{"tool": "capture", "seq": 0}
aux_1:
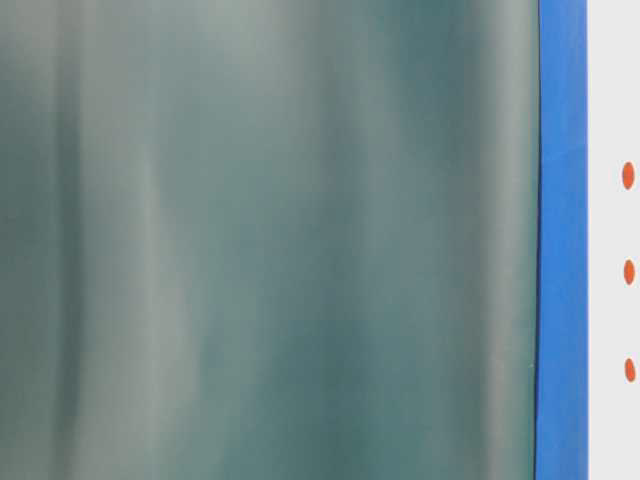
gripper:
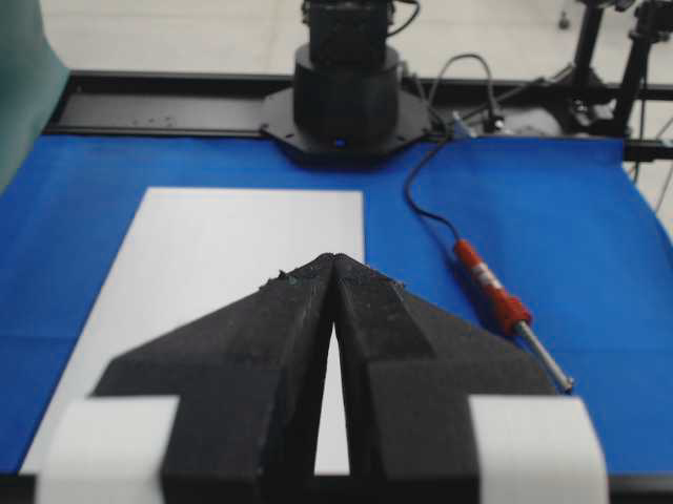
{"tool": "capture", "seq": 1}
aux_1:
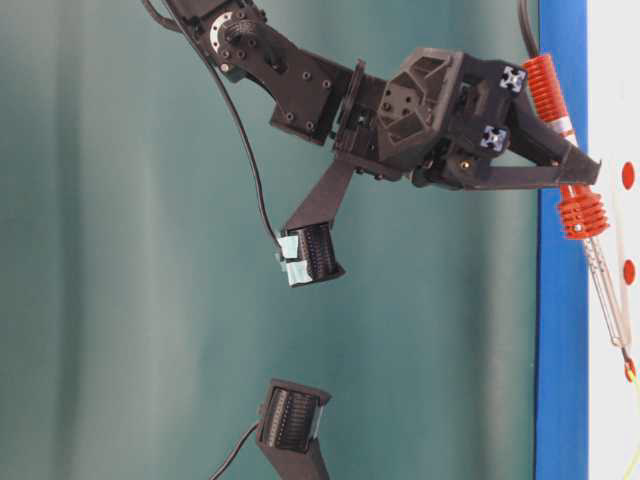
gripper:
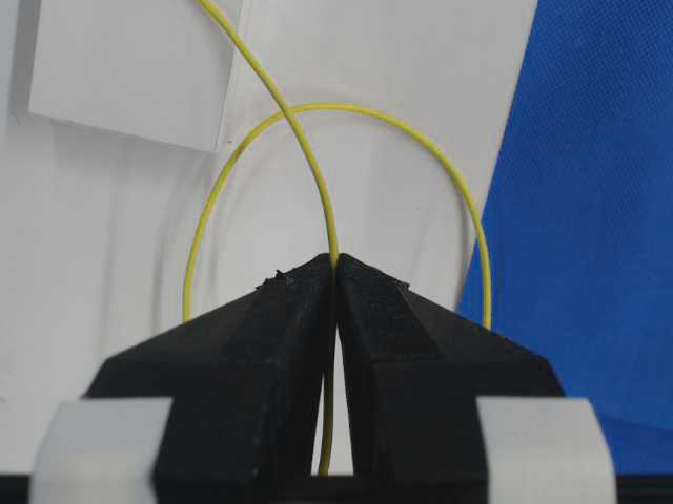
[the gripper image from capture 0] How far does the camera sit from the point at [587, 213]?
580 mm
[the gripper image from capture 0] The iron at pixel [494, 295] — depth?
458 mm
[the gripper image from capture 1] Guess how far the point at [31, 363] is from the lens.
224 mm
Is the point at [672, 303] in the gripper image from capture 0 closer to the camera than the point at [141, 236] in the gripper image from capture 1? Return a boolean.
false
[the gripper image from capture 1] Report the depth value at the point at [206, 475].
61 mm
